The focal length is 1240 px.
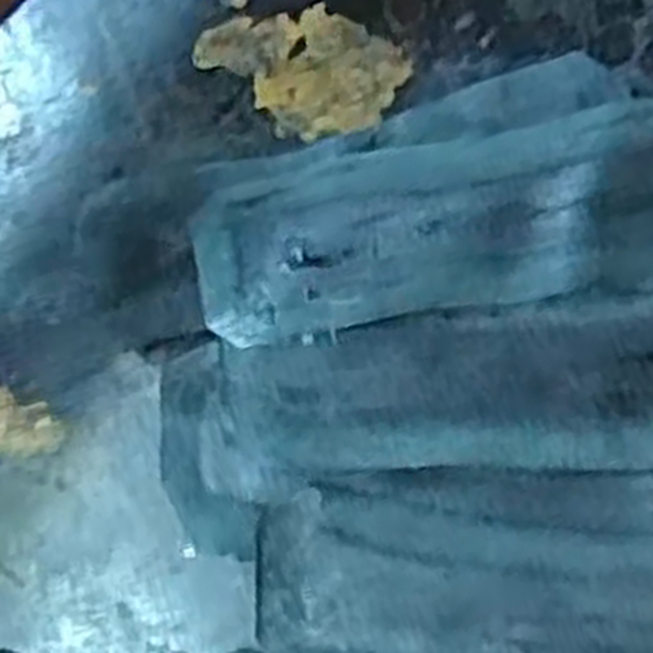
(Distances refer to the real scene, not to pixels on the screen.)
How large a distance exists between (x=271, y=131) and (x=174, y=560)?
0.123m

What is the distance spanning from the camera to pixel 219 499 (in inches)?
12.22

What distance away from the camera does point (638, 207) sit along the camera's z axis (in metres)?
0.310

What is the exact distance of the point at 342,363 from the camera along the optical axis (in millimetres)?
308

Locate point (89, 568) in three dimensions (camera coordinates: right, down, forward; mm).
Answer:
(-64, 66, 336)

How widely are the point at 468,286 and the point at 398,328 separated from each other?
2.0 centimetres

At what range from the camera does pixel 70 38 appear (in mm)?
369

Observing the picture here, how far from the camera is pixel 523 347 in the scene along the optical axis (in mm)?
304

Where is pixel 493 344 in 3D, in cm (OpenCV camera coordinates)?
(4.1, 0.4, 30.6)

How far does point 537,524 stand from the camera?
29.9 centimetres

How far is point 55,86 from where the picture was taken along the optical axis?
0.367 metres

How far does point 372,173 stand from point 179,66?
7.8cm

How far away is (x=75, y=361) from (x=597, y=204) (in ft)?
0.489

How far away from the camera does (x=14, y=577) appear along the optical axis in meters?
0.338

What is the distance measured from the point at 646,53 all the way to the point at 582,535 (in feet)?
0.452

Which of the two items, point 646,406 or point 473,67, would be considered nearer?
point 646,406

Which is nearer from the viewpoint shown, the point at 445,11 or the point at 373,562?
the point at 373,562

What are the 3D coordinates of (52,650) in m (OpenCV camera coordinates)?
(-0.074, 0.088, 0.334)

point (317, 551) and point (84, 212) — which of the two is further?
point (84, 212)

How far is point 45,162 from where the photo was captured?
1.191 feet

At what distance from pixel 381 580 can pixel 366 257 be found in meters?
0.081
